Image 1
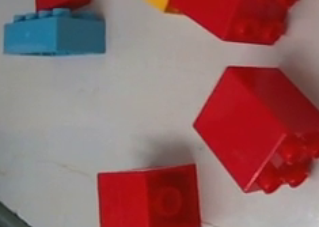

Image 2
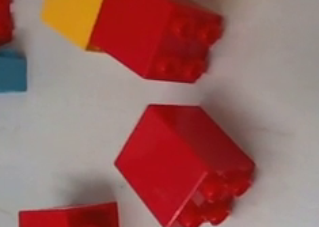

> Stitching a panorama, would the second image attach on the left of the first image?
no
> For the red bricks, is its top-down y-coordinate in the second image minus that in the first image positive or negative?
positive
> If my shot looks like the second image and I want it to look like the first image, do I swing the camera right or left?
left
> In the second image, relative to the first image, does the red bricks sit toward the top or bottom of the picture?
bottom
